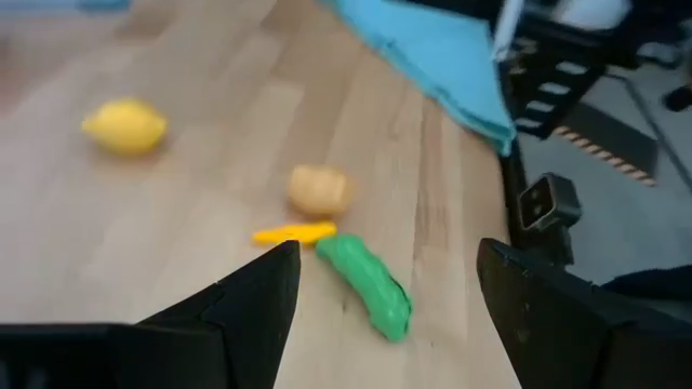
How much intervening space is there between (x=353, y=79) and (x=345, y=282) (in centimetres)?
26.8

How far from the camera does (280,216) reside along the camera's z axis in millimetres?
295

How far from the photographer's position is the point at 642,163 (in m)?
2.019

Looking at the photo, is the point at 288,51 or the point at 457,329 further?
the point at 288,51

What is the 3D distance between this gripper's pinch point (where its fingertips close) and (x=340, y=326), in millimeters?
159

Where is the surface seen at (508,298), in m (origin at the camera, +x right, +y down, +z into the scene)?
(0.038, 0.024, 0.084)

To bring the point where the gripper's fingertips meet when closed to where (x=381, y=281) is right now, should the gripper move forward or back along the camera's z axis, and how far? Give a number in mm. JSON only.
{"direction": "forward", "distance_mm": 137}

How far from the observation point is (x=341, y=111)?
0.393m

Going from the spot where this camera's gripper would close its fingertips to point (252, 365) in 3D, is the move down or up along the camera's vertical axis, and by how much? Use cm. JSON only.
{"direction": "down", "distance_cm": 1.7}

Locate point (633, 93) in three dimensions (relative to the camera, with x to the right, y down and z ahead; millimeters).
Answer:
(2092, -774, 2556)

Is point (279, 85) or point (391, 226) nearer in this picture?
point (391, 226)

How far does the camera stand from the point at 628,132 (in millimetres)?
2205

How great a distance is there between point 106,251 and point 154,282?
43 millimetres

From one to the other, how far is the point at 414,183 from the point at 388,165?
32 millimetres

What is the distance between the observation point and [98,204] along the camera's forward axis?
10.52 inches

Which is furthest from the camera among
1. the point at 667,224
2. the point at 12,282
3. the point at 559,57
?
the point at 667,224

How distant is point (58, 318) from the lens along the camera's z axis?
0.217 m

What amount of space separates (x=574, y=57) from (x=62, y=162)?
0.750 meters

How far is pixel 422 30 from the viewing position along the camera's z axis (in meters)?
0.528

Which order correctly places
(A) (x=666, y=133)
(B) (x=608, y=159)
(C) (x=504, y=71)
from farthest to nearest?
1. (A) (x=666, y=133)
2. (B) (x=608, y=159)
3. (C) (x=504, y=71)

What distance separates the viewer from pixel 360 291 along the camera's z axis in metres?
0.254

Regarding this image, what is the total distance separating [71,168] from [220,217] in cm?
12.8

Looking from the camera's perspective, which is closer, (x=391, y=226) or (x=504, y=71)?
(x=391, y=226)

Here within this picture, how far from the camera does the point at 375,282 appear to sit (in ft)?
0.809

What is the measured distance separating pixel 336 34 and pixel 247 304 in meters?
0.492

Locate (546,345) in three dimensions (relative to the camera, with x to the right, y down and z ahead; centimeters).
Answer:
(3.9, 2.9, 6.8)

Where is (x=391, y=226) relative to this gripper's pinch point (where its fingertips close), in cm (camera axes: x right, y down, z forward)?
(2.8, 0.6, 20.3)
